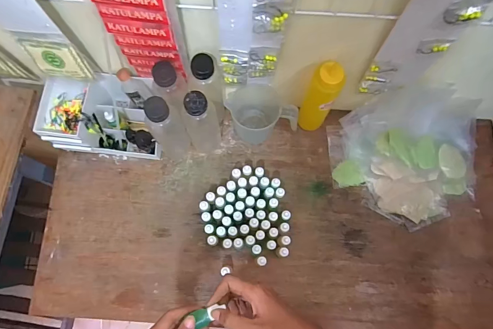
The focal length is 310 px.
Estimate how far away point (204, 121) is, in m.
0.599
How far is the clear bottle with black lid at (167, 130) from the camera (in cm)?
61.7
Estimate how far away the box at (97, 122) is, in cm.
67.6
